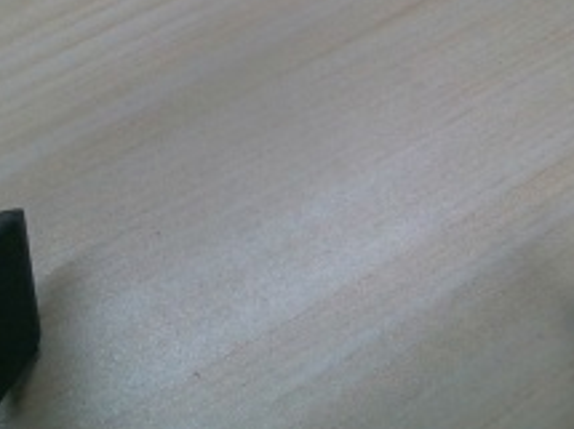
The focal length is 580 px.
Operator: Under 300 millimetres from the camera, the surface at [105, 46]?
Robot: Yes.
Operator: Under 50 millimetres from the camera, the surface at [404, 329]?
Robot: No.
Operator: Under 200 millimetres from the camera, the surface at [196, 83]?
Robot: Yes.
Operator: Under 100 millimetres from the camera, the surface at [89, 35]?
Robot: No.
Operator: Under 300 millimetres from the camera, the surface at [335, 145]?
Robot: Yes.
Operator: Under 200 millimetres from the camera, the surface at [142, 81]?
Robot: Yes.
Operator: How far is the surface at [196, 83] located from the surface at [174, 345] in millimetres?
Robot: 55 millimetres.
